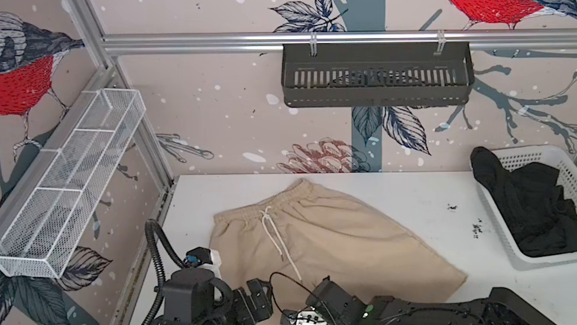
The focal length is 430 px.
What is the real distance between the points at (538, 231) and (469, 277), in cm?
23.9
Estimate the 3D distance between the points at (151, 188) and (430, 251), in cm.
79.9
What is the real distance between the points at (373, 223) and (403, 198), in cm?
13.9
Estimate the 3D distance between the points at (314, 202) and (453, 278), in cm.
40.9
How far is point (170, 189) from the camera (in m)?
1.252
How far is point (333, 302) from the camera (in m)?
0.726
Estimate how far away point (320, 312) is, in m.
0.740
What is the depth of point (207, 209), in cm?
116.4
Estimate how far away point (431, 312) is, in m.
0.610
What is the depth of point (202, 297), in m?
0.573
